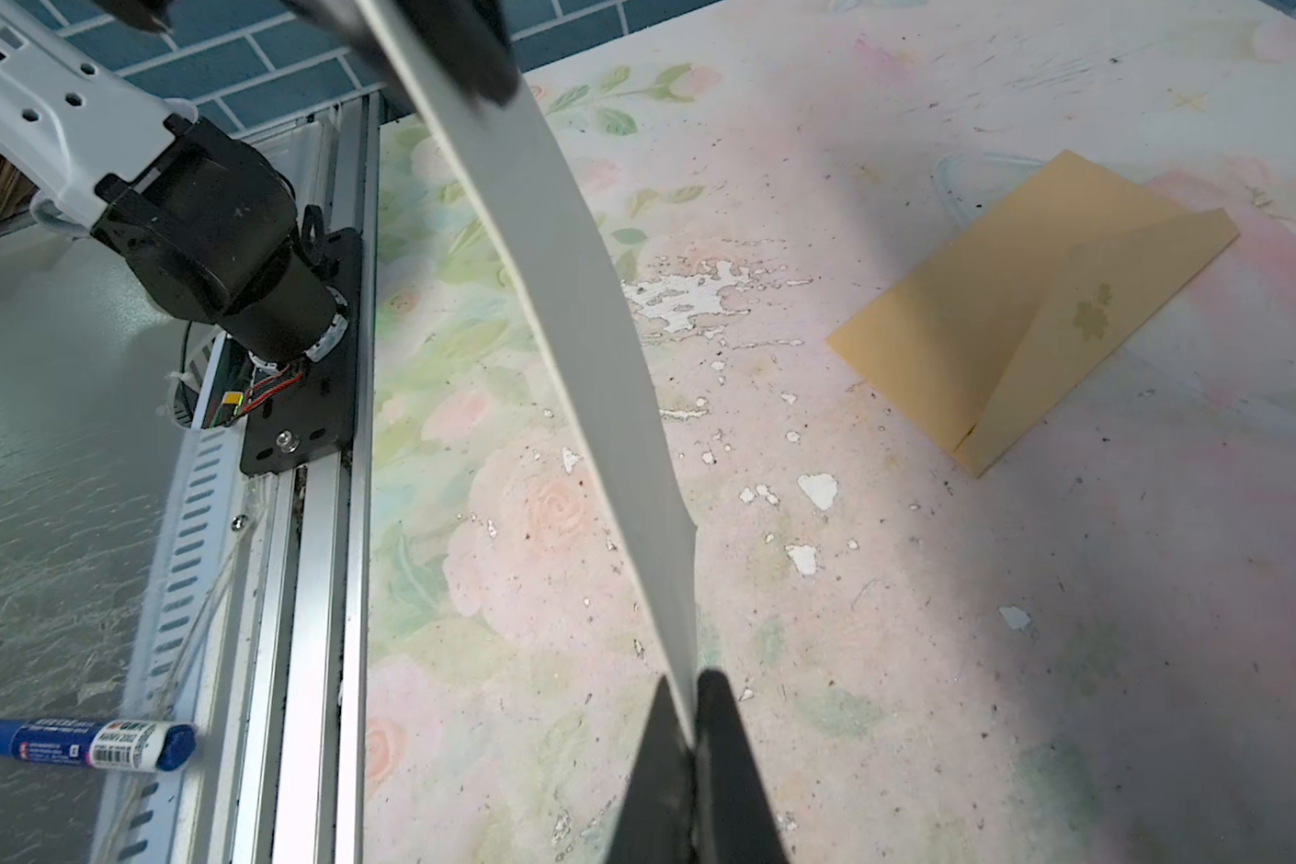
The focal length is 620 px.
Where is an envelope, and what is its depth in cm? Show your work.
Pixel: (973, 344)
Opposite edges: (974, 222), (1102, 359)
Apparent size = √((1102 − 974)² + (359 − 222)²) = 187 px
True size ≈ 10.9 cm
Depth = focal length × true size / apparent size = 620 × 10.9 / 187 = 36.1 cm
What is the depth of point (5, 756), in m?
0.310
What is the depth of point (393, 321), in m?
0.453
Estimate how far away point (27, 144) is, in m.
0.294
